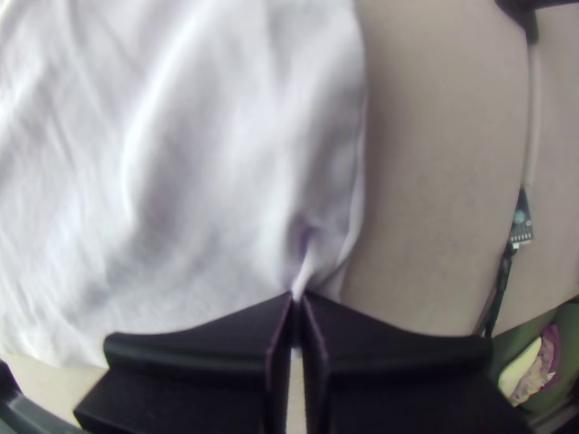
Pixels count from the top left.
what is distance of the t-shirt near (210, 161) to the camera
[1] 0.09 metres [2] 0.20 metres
1

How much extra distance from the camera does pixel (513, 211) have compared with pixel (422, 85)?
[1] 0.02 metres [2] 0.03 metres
2

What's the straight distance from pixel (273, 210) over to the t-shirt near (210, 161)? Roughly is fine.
0.03 metres

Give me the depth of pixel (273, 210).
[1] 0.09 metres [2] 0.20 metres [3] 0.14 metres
1

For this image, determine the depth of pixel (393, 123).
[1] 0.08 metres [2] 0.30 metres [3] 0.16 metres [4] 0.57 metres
1

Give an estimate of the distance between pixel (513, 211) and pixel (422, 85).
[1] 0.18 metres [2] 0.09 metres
2

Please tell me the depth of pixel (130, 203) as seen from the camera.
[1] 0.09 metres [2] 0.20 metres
1

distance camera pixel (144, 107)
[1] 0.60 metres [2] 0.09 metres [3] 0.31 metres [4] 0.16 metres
2

